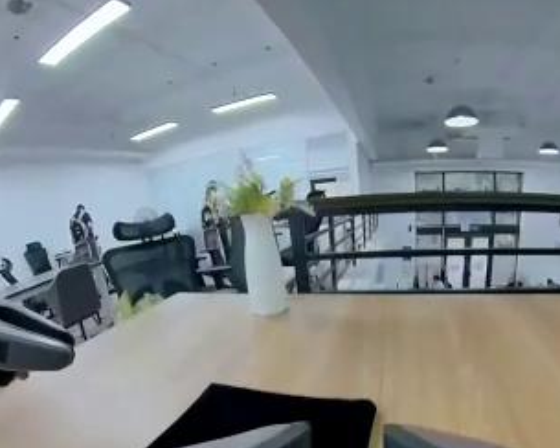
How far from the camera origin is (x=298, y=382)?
349mm

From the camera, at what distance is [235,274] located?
188.7 cm

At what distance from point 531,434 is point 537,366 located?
148 millimetres

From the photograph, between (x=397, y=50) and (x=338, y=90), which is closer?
(x=338, y=90)

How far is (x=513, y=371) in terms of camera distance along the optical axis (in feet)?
0.843

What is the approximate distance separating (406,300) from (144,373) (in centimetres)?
57.4

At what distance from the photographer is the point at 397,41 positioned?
3350mm

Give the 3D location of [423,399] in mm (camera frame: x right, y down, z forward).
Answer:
(168, 210, 259)

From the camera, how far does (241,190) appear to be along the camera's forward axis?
24.43 inches

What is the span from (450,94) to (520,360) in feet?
17.712

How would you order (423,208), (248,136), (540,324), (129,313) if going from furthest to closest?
(248,136), (129,313), (423,208), (540,324)

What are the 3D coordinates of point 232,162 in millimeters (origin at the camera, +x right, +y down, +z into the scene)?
(-925, -1185, 5528)

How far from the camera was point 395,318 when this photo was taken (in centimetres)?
50.1

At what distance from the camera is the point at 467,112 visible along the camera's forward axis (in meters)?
3.349

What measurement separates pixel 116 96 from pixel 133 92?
29.8 cm

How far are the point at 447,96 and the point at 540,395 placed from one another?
551.6 cm

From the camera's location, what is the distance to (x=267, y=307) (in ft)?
2.056

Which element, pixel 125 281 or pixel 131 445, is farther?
pixel 125 281

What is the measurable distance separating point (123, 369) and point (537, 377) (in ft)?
2.244

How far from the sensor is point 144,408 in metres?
0.335

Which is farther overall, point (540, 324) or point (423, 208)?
point (423, 208)

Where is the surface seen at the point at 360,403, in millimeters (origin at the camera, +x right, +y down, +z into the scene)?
(90, 213, 275)

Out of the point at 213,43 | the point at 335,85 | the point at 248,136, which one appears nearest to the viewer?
the point at 335,85
